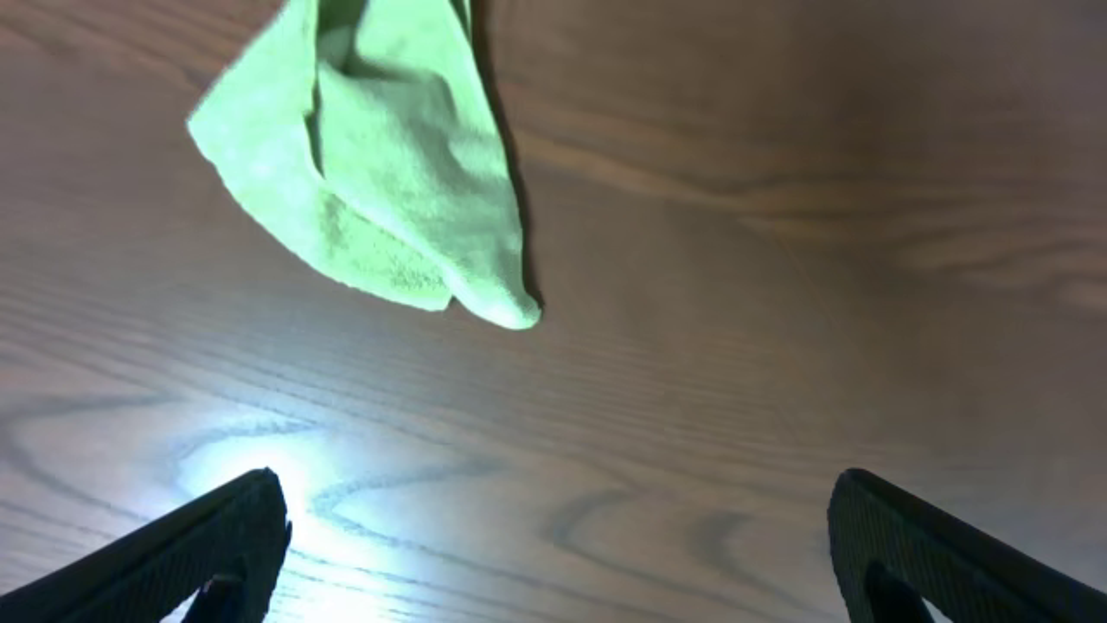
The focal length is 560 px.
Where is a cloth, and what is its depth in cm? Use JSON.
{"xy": [343, 130], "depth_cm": 32.7}
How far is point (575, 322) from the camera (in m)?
0.34
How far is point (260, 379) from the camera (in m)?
0.33
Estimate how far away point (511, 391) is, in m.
0.34
